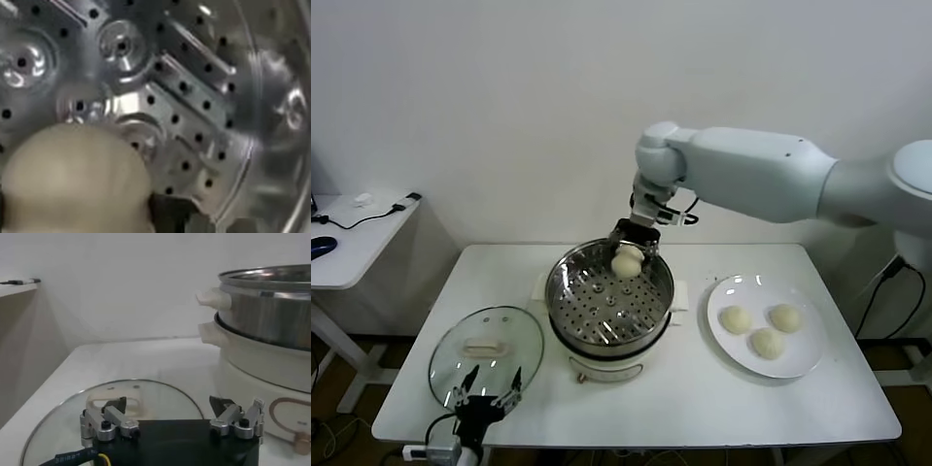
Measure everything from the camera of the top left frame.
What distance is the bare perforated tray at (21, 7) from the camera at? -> 30.8 cm
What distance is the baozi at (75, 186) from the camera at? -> 22.1 cm
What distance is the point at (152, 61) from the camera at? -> 35.4 cm
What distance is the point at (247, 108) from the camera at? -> 38.8 cm
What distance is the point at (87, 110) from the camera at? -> 33.8 cm
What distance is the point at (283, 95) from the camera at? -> 36.6 cm
